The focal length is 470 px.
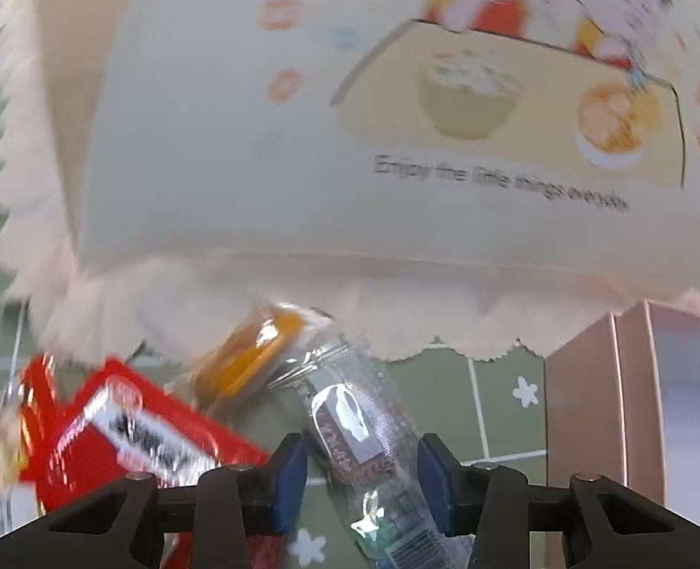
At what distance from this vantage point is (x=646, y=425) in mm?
127

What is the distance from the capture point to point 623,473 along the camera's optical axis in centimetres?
12.9

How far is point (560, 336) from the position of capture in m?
0.203

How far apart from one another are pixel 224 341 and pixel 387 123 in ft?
0.332

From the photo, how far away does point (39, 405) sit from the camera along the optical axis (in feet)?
0.470

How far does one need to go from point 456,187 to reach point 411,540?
0.425 feet

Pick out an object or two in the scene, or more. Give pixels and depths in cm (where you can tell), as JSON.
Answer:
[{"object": "orange-filled clear packet", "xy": [257, 347]}, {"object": "cartoon-printed cream lid", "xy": [420, 109], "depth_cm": 16.0}, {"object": "clear-wrapped dark snack", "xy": [367, 453]}]

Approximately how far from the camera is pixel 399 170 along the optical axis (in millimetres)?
171

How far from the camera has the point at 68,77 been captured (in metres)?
0.250

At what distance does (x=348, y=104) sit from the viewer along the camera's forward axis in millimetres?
157

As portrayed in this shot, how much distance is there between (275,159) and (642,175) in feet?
0.523

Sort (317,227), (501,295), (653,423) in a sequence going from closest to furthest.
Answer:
(653,423), (317,227), (501,295)

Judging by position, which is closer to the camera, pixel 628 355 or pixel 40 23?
pixel 628 355

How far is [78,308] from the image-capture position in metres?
0.174

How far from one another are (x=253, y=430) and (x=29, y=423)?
8.8 cm

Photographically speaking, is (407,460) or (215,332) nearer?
(407,460)

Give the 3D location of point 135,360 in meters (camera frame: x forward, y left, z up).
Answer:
(0.172, 0.086, -0.029)

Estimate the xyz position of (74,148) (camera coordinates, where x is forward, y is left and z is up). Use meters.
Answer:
(0.214, 0.147, 0.077)
